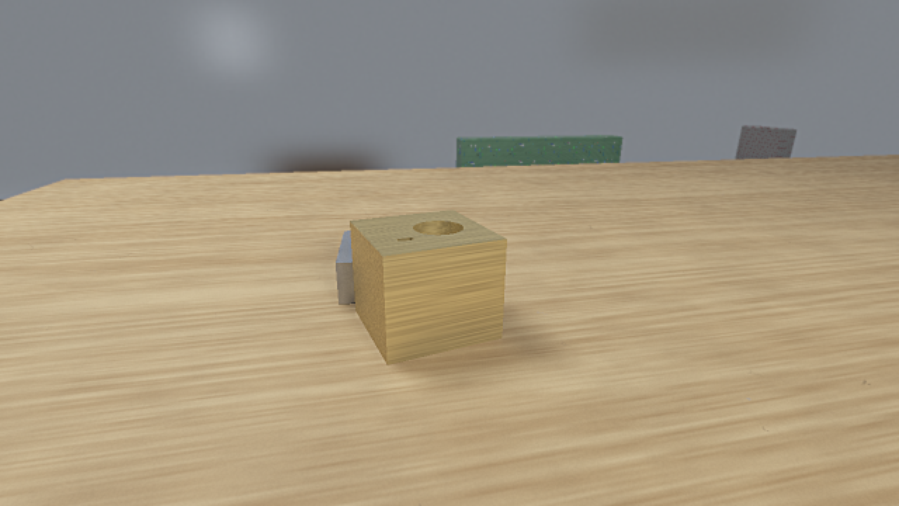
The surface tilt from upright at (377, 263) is 0°.
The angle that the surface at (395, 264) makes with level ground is 90°.
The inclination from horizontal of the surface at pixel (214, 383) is 0°.
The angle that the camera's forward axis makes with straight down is 71°.
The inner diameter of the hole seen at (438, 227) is 3 cm.
